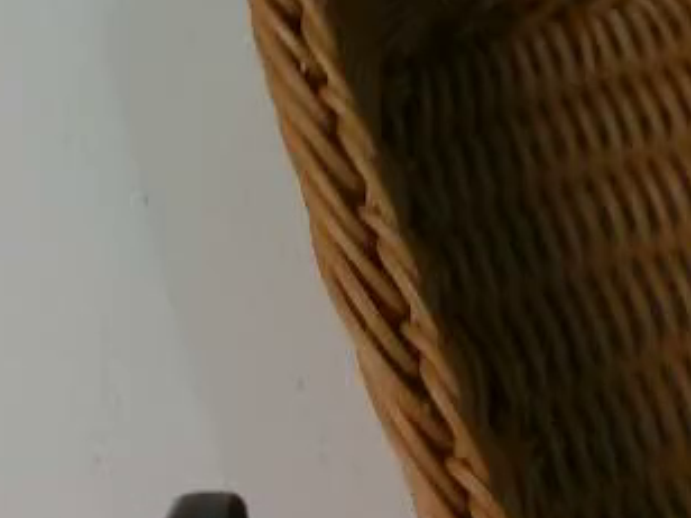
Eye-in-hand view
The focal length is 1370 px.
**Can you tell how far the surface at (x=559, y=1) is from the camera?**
0.338 m

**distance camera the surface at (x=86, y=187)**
0.318 m

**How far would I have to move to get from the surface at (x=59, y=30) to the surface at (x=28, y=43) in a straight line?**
0.008 m

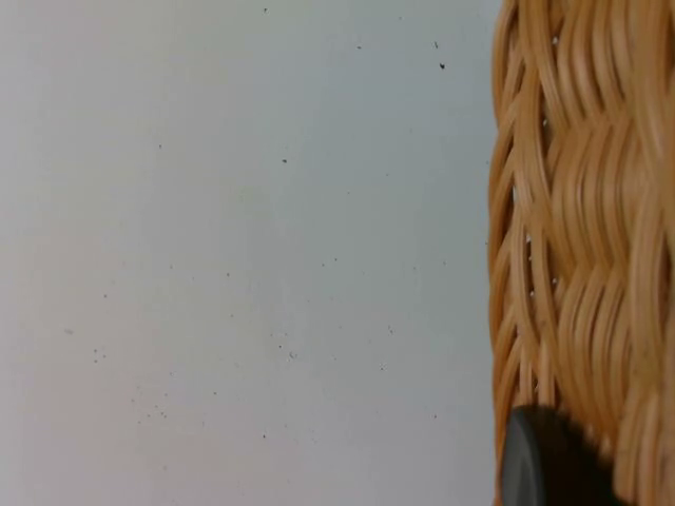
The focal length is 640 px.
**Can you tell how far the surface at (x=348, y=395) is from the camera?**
0.270 m

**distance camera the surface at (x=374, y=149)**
0.285 m

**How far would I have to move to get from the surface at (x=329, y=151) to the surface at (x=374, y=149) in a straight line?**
0.021 m

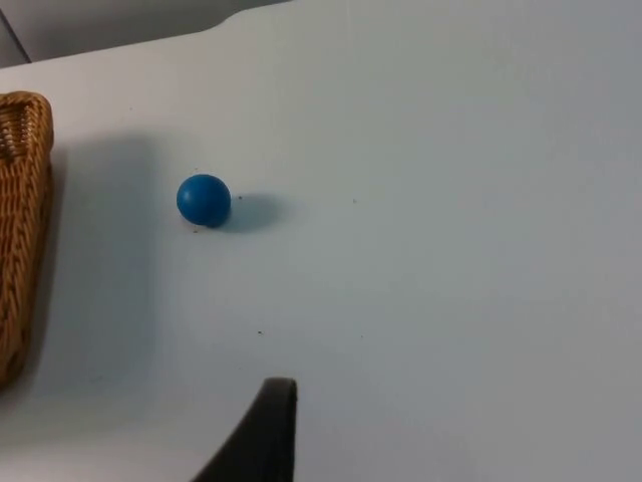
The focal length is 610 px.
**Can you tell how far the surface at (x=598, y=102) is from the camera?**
0.542 m

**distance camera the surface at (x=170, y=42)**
0.693 m

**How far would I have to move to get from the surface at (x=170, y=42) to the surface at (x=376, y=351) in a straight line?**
0.460 m

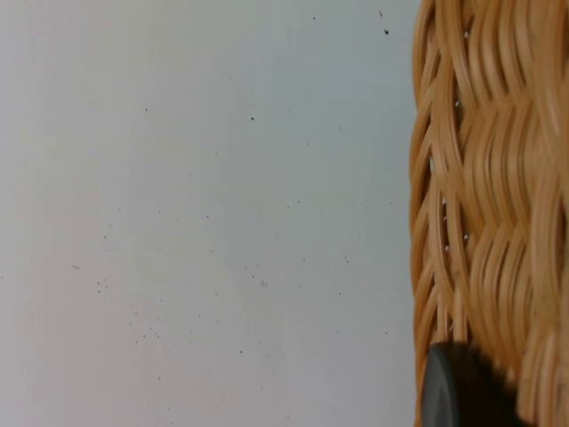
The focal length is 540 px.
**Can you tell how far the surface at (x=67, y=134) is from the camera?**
0.240 m

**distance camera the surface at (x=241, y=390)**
0.257 m

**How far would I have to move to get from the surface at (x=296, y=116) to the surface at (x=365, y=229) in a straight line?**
0.068 m

